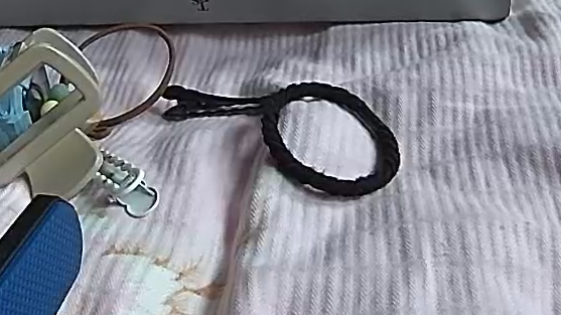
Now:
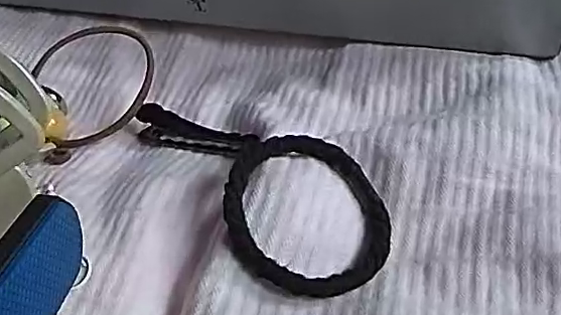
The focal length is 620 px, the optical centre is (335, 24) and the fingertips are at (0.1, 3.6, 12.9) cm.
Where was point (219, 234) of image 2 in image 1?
[261, 158]
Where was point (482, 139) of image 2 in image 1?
[458, 73]
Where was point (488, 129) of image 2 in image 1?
[462, 66]
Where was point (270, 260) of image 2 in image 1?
[309, 168]
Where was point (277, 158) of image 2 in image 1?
[297, 101]
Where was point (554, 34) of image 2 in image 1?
out of view
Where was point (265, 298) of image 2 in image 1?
[308, 201]
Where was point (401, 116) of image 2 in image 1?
[387, 69]
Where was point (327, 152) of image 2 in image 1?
[336, 94]
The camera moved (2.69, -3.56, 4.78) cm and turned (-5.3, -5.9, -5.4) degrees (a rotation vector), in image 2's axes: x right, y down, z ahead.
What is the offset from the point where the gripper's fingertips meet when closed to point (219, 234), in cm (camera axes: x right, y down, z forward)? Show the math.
Match in image 1: (261, 158)
Lens distortion: large, but it has little effect on this depth
Corrected for the turn = (261, 158) rotated by (5.3, 5.9, 5.4) degrees = (316, 94)
Disparity in y = 94 - 234 = -140 px
Pixels from centre = 94 - 24 = 70 px
Depth = (focal length * move down - pixels from centre * move ahead) / disparity = (620 * (-3.56) - 70 * 4.78) / (-140) = (-2207.2 - 334.6) / (-140) = -2541.8 / (-140) = 18.2 cm
Right of the camera ~ -3.6 cm
Down from the camera ~ 6.5 cm
From the fingertips = (right, down, depth) - fingertips = (-3.6, 6.5, 18.2) - (0.1, 3.6, 12.9) = (-3.7, 2.9, 5.3) cm
Is that point where the fingertips would close? no
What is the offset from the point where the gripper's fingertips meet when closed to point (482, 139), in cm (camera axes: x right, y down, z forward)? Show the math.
Match in image 1: (458, 73)
Lens distortion: small
Corrected for the turn = (458, 73) rotated by (5.3, 5.9, 5.4) degrees = (523, 31)
Disparity in y = 31 - 139 = -108 px
Pixels from centre = 31 - 24 = 7 px
Depth = (focal length * move down - pixels from centre * move ahead) / disparity = (620 * (-3.56) - 7 * 4.78) / (-108) = (-2207.2 - 33.46) / (-108) = -2240.66 / (-108) = 20.7 cm
Right of the camera ~ 5.1 cm
Down from the camera ~ 4.0 cm
From the fingertips = (right, down, depth) - fingertips = (5.1, 4.0, 20.7) - (0.1, 3.6, 12.9) = (5.0, 0.4, 7.8) cm
Is that point where the fingertips would close? no
